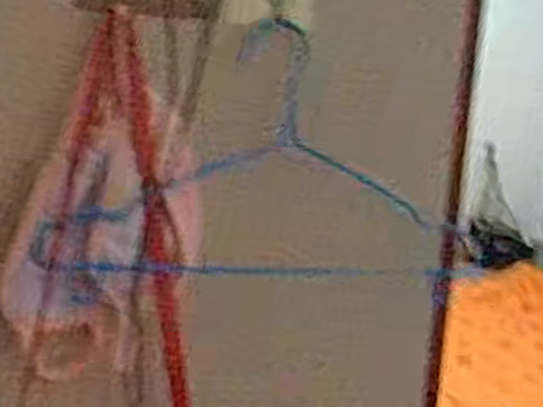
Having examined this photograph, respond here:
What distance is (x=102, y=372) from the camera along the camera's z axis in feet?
2.459

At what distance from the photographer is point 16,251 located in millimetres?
721

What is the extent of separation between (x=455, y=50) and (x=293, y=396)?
0.387 meters

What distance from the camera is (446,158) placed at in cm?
87.0

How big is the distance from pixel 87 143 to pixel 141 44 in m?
0.086

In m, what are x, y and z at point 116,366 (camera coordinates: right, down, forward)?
(-0.123, 0.129, 0.754)

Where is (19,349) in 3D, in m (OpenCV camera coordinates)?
(-0.190, 0.110, 0.715)

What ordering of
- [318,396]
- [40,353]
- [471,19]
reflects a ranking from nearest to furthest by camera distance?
[40,353]
[471,19]
[318,396]

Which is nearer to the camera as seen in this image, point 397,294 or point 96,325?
point 96,325

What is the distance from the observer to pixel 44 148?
72.5 cm

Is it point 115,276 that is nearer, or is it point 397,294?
point 115,276

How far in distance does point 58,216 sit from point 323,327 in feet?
1.111

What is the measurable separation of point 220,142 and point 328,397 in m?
0.330

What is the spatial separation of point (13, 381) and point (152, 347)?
11.1cm

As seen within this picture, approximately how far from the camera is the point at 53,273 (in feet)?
2.340

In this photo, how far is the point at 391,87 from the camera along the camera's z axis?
2.988ft

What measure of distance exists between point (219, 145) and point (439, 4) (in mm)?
274

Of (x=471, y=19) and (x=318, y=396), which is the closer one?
(x=471, y=19)

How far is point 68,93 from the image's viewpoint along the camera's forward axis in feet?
2.354

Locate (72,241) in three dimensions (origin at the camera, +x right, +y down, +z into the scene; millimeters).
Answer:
(-151, 29, 716)

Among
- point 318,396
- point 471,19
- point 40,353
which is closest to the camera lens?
point 40,353

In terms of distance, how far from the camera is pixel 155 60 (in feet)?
2.356

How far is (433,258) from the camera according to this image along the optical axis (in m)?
0.875
